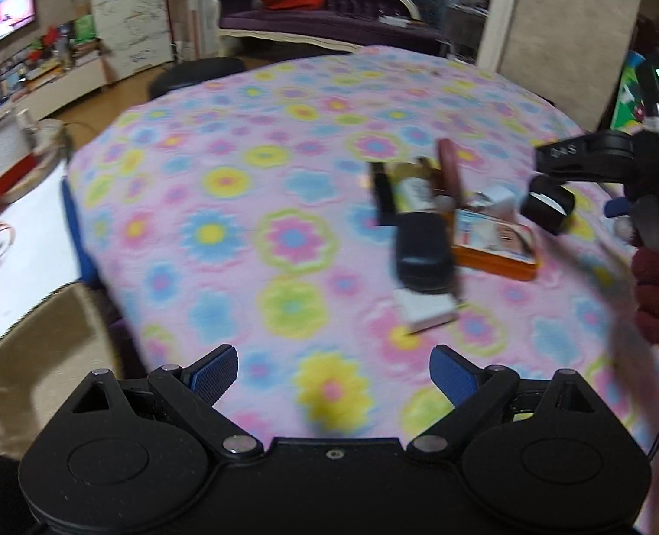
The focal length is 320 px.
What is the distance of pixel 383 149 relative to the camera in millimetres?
384

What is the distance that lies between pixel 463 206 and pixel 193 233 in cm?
26.2

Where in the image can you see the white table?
[22,234]

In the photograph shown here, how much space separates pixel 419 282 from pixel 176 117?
1.590ft

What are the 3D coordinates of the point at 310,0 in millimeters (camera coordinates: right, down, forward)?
(-139, -1737, 1567)

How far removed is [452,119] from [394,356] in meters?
0.393

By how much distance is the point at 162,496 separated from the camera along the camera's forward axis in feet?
0.133

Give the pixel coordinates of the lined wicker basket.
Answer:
(35, 351)

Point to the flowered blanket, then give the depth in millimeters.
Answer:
[247,199], 317 millimeters

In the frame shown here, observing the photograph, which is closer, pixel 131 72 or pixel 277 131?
pixel 277 131

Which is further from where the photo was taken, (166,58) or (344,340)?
(166,58)

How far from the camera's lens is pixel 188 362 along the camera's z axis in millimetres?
233

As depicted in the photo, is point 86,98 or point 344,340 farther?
point 86,98

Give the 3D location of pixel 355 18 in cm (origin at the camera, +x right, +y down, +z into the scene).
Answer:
(12.9, -130.5, 131.8)

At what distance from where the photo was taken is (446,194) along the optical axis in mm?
278

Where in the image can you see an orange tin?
(496, 245)

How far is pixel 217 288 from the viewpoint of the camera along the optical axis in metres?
0.261

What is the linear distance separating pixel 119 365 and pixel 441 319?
1.023ft

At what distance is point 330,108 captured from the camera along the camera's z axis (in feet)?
1.573

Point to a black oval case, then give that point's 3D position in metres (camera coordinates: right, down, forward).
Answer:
(425, 256), at (0.068, -0.008, 0.222)

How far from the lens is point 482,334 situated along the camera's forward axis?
8.98 inches

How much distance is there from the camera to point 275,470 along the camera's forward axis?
0.172ft

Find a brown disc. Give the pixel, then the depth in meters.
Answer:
[451, 173], 0.268 meters
